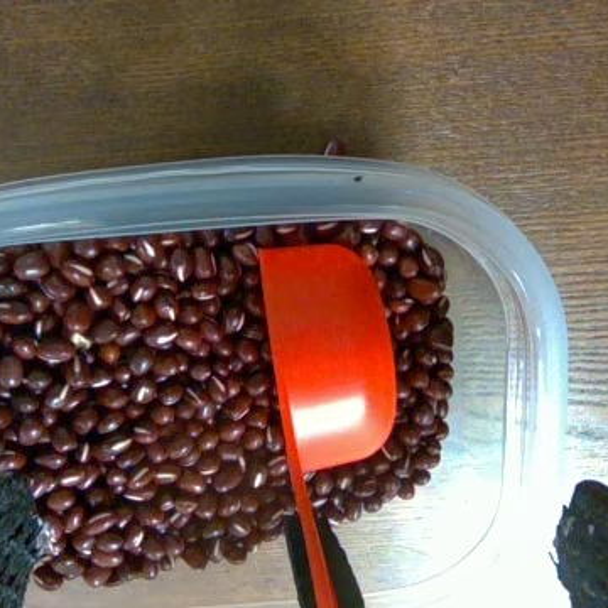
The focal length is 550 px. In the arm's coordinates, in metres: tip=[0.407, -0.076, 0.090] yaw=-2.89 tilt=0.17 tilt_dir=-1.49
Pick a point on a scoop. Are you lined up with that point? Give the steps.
Scoop: pixel (331, 347)
Where the gripper would land: (302, 423)
Gap right in the image ≈ 0.007 m
Gap up in the image ≈ 0.016 m
Image right, in the arm's axes = (cos(yaw), sin(yaw)) = (cos(-2.89), sin(-2.89)) = (-0.969, -0.249)
Image up, in the arm's axes = (-sin(yaw), cos(yaw)) = (0.249, -0.969)
Move = gap right × image right + gap up × image up = 0.007 × (-0.969, -0.249) + 0.016 × (0.249, -0.969) = (-0.003, -0.017) m
Goal = tip + move = (0.407, -0.076) + (-0.003, -0.017) = (0.404, -0.093) m
Length of the move = √((-0.003)² + (-0.017)²) = 0.017 m
Lined up (within 0.02 m)? 0.017 < 0.02, so yes
